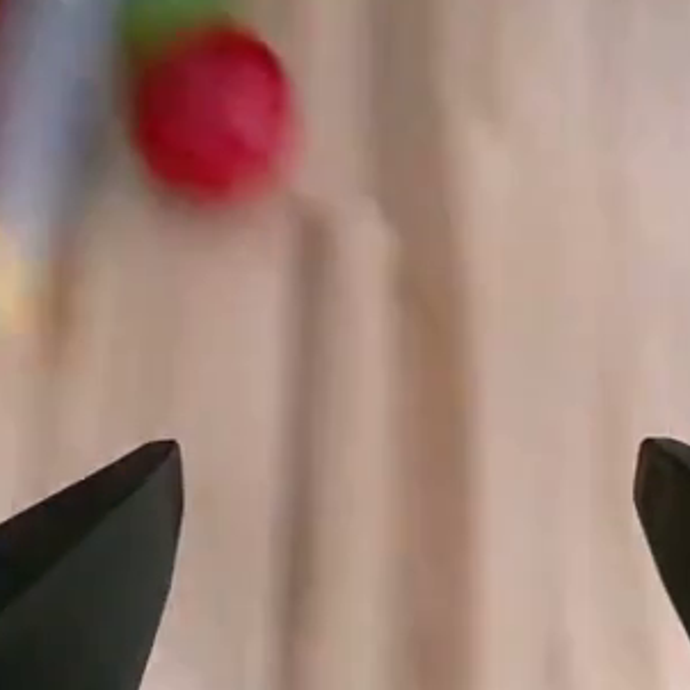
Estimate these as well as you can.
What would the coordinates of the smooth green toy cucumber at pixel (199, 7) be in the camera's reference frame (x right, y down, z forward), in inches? [-2.5, -5.5, 12.1]
